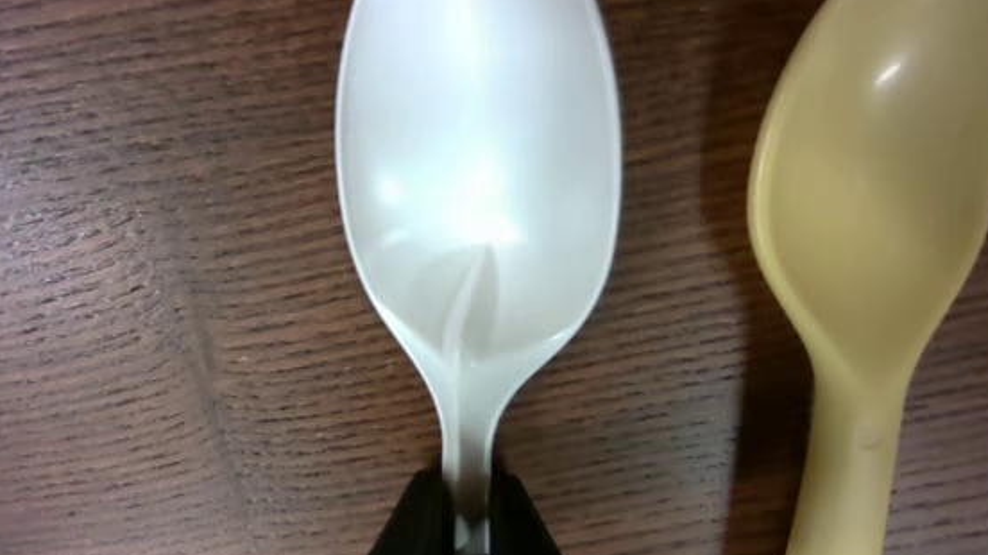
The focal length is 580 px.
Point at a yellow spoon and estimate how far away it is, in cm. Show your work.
Location: (874, 178)
Endpoints: (760, 264), (953, 298)
Apparent size = sqrt((953 - 760)**2 + (298 - 264)**2) = 196 px
Actual size ~ 2.7 cm
Distance from the camera = focal length * actual size / apparent size = 580 * 2.7 / 196 = 8.0 cm
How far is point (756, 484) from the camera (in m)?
0.098
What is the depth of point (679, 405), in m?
0.094
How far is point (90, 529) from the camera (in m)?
0.098
